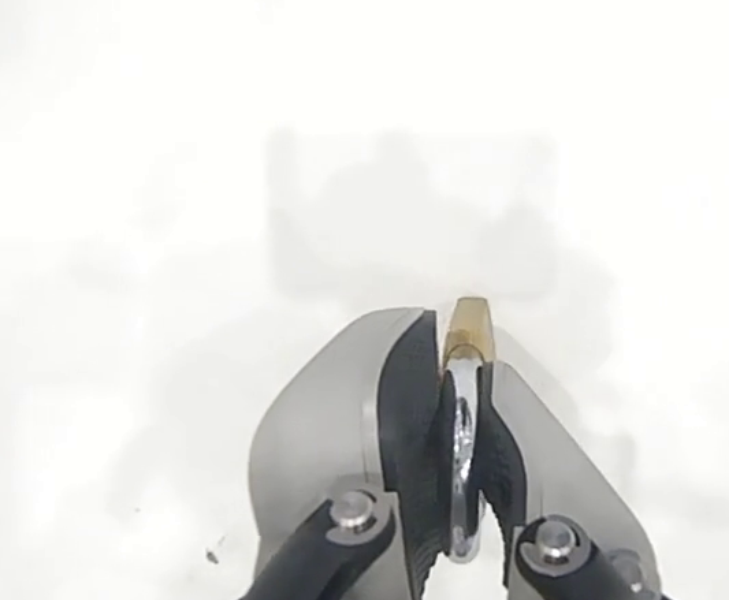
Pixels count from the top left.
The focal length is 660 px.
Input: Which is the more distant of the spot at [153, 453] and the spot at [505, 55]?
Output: The spot at [153, 453]
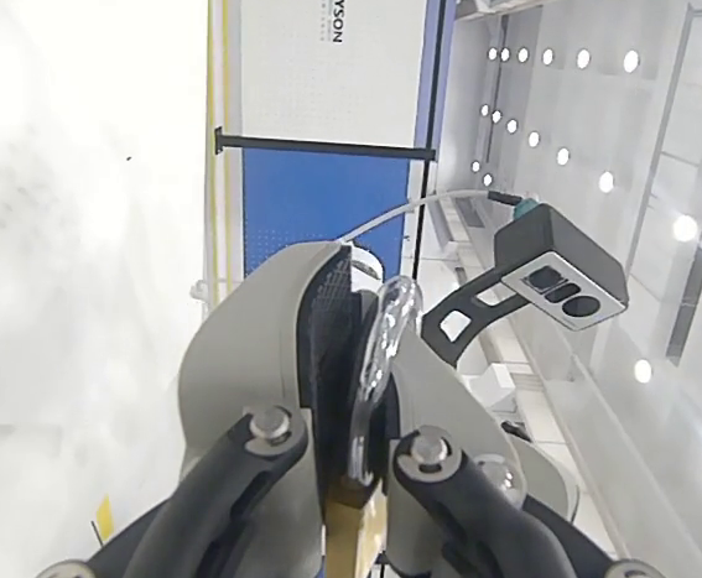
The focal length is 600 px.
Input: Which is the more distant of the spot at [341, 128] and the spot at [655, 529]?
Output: The spot at [655, 529]
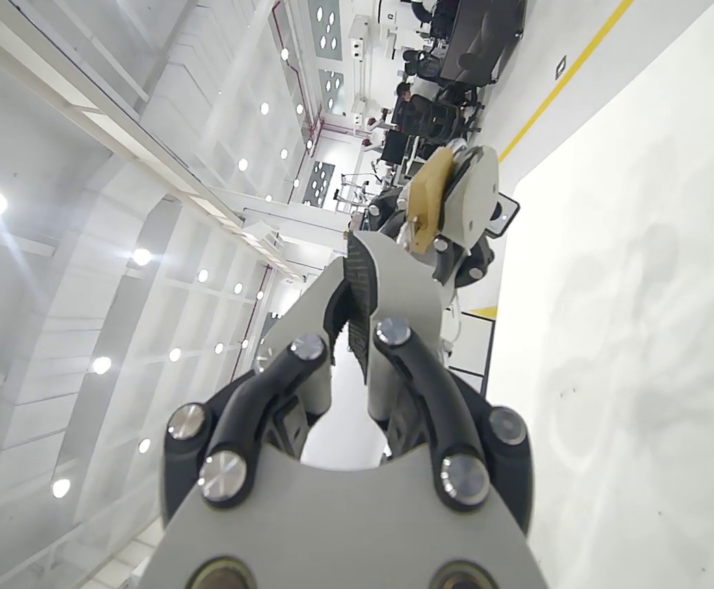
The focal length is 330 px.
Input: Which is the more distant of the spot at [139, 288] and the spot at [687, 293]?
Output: The spot at [139, 288]
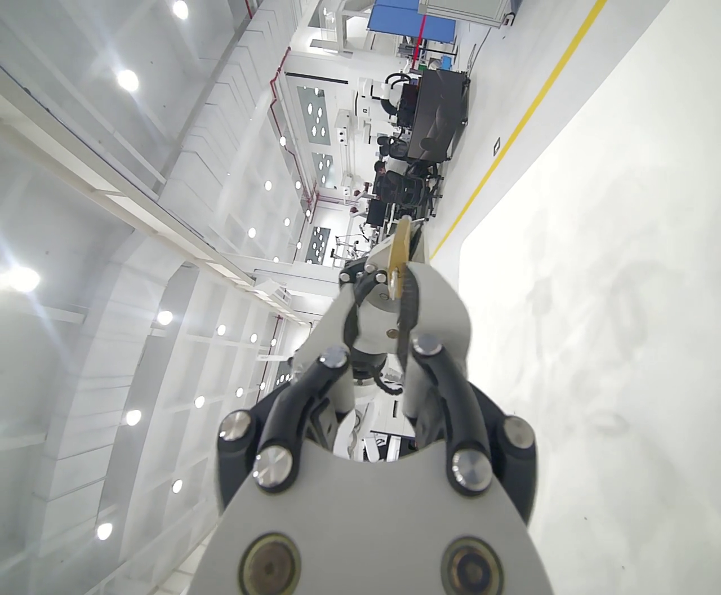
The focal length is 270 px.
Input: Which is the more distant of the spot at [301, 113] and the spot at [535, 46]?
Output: The spot at [301, 113]
